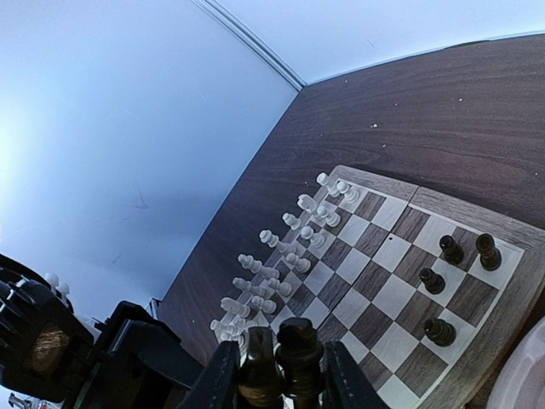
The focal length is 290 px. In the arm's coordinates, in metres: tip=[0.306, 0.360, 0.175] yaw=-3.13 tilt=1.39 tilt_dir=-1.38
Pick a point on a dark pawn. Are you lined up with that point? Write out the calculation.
Dark pawn: pixel (490, 256)
Spot straight below the gripper: (422, 390)
Error right in the picture ~ 0.082 m
Error up in the picture ~ 0.060 m
Picture right, in the arm's axes = (cos(yaw), sin(yaw)) = (cos(-3.13), sin(-3.13)) = (-1.000, -0.012)
Picture up, in the arm's axes = (-sin(yaw), cos(yaw)) = (0.012, -1.000)
Move = error right * picture right + error up * picture up = 0.082 * (-1.000, -0.012) + 0.060 * (0.012, -1.000) = (-0.081, -0.061) m
Goal = tip + move = (0.306, 0.360) + (-0.081, -0.061) = (0.225, 0.299) m
Distance to move = sqrt((-0.081)**2 + (-0.061)**2) = 0.101 m
Lined up (within 0.02 m)? 0.101 >= 0.02, so no
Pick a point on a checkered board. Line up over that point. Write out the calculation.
Checkered board: pixel (366, 300)
Spot straight below the gripper: (422, 390)
Error right in the picture ~ -0.026 m
Error up in the picture ~ 0.091 m
Picture right, in the arm's axes = (cos(yaw), sin(yaw)) = (cos(-3.13), sin(-3.13)) = (-1.000, -0.012)
Picture up, in the arm's axes = (-sin(yaw), cos(yaw)) = (0.012, -1.000)
Move = error right * picture right + error up * picture up = -0.026 * (-1.000, -0.012) + 0.091 * (0.012, -1.000) = (0.027, -0.091) m
Goal = tip + move = (0.306, 0.360) + (0.027, -0.091) = (0.333, 0.269) m
Distance to move = sqrt(0.027**2 + (-0.091)**2) = 0.095 m
Already lined up (within 0.02 m)? 0.095 >= 0.02, so no
